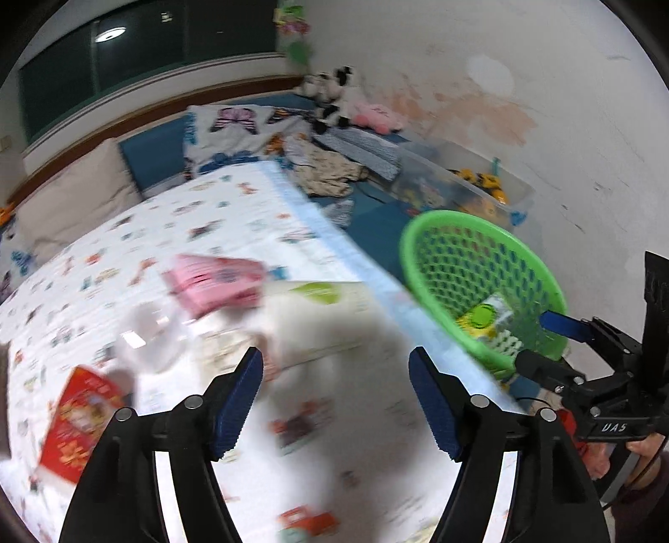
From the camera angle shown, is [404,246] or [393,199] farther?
[393,199]

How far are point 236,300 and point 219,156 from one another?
98.1cm

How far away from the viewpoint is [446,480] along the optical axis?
0.138m

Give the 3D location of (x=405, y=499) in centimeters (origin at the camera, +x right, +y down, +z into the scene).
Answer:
(5.3, 16.7, 13.0)

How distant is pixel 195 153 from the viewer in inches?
35.06

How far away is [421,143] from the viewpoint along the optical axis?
845 mm

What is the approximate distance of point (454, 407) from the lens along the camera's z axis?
6.9cm

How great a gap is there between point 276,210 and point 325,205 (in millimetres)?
563

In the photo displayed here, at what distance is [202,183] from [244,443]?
45.7 centimetres

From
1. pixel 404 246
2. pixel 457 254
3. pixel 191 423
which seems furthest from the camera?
pixel 457 254

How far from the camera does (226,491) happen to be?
0.127 m

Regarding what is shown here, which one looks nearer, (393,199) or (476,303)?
(476,303)

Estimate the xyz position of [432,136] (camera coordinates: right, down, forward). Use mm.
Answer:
(413, -577, 939)

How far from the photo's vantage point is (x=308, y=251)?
30.5 cm

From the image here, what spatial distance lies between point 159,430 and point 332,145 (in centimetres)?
124.4

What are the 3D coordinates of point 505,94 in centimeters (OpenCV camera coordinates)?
(58.2, -61.9, 58.6)

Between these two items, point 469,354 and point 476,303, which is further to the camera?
point 476,303

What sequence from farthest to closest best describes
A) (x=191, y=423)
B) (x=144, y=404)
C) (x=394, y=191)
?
(x=394, y=191) → (x=144, y=404) → (x=191, y=423)

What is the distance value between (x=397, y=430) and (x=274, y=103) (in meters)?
1.360

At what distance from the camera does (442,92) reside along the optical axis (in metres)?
0.787

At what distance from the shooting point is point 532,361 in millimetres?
120

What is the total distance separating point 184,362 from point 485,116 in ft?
3.513

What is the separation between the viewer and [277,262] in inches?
11.49
